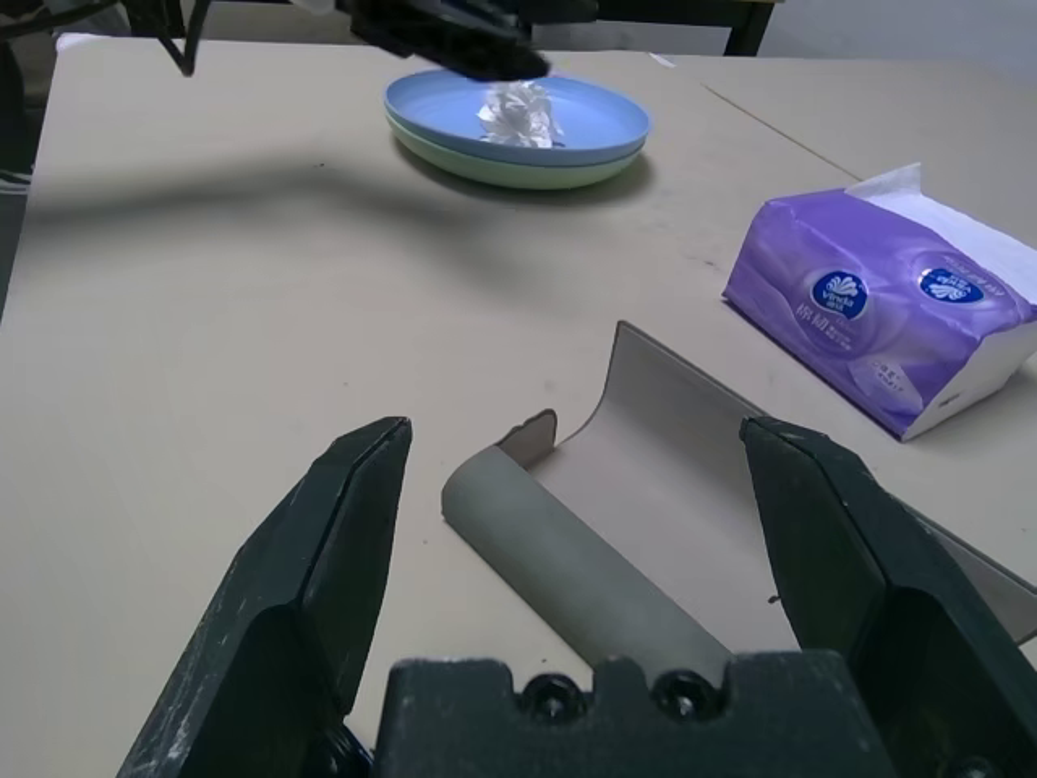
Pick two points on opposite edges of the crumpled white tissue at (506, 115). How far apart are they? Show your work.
Actual size: about 4.9 cm
Opposite edges: (478, 115), (551, 115)
Apparent size = 551 - 478 = 73 px
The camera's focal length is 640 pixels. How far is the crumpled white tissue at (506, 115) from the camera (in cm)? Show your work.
Distance from the camera = focal length * actual size / apparent size = 640 * 4.9 / 73 = 43.0 cm
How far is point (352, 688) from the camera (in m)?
0.091
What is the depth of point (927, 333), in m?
0.260
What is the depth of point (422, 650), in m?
0.181
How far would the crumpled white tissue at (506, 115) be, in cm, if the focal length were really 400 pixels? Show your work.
Distance from the camera = focal length * actual size / apparent size = 400 * 4.9 / 73 = 26.8 cm
